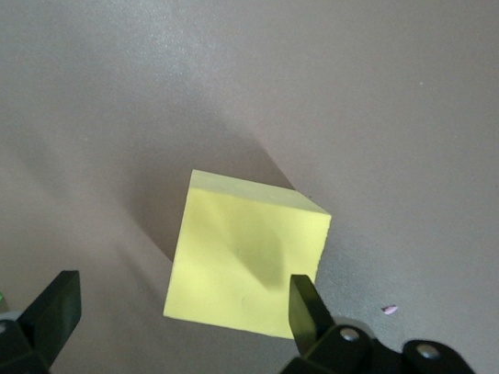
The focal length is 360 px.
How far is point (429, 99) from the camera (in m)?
0.209
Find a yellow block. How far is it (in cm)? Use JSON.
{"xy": [251, 235], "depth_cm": 15.5}
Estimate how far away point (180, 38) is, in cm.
20.6
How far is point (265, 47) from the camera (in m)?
0.206
